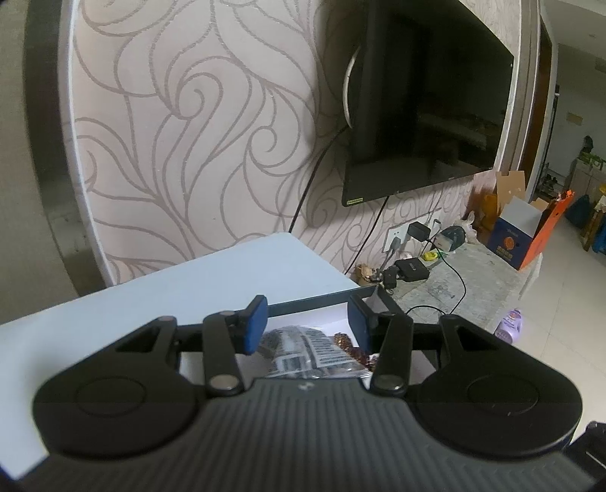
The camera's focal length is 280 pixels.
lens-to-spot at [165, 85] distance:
32.1 centimeters
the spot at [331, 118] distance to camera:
52.3 centimeters
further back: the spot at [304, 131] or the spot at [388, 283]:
the spot at [388, 283]
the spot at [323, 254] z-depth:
70.0 centimeters
